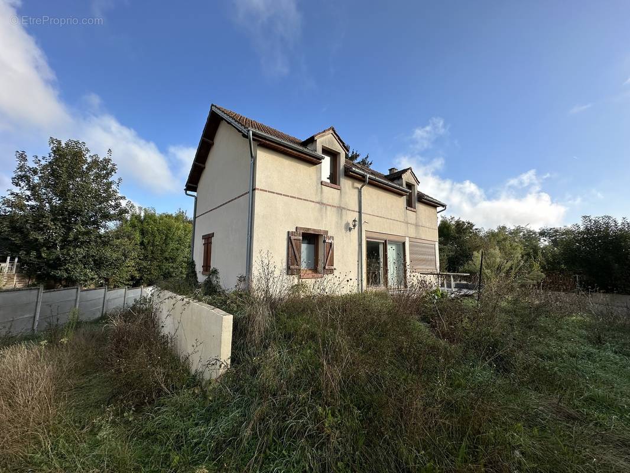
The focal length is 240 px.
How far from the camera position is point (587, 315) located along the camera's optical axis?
625 cm

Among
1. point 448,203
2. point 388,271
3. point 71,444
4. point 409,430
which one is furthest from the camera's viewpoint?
point 448,203

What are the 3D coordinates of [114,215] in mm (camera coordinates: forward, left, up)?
(12234, 9990, 1048)

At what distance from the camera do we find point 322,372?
2.79m

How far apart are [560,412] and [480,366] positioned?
921 millimetres

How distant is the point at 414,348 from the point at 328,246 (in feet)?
16.6

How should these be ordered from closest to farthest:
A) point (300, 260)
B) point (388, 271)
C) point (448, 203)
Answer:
point (300, 260)
point (388, 271)
point (448, 203)

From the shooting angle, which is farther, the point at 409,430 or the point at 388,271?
the point at 388,271

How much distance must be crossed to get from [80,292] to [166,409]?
9.71 m

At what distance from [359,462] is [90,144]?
637 inches

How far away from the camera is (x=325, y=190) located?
27.9ft

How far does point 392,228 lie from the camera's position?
10773mm

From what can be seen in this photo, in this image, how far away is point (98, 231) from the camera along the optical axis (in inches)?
458

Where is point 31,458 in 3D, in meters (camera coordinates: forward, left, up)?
(2.39, 2.77, -2.17)

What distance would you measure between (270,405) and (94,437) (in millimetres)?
1970

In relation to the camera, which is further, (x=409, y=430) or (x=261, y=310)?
(x=261, y=310)

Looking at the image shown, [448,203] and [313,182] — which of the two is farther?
[448,203]

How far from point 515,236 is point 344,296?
2478cm

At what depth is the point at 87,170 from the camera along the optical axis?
38.3 feet

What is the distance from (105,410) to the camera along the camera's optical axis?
3.23 metres

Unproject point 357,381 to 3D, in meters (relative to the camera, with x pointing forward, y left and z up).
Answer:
(2.79, -0.49, -1.65)

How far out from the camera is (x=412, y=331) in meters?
4.13

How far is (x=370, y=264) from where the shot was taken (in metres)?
9.49
